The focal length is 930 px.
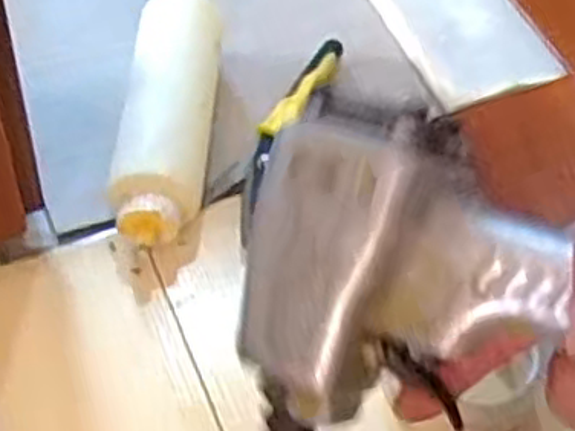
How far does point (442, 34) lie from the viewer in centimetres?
73.1

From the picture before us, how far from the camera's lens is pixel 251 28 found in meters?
0.743

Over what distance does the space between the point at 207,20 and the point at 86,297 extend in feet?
0.715

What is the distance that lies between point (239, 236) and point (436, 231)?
13.50 inches

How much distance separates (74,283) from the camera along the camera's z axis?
23.91 inches

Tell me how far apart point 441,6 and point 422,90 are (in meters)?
0.083

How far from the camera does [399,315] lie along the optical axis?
31.2cm

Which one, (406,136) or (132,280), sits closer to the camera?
(406,136)

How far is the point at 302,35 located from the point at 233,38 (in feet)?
0.195

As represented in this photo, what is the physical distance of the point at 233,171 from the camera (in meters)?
0.652

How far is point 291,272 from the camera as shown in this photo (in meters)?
0.318

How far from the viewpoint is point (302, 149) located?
0.319 meters

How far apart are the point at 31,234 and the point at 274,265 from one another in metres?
0.333

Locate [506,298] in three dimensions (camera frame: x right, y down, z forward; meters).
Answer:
(0.070, 0.027, 0.306)

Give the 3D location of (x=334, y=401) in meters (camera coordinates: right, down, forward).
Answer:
(0.016, 0.064, 0.321)

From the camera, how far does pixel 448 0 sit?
0.747 m

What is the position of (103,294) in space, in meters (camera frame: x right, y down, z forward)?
(-0.122, 0.052, 0.608)

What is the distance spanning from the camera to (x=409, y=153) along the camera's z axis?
307 millimetres

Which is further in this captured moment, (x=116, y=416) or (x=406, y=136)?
(x=116, y=416)

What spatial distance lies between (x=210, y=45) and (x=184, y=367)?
233 mm
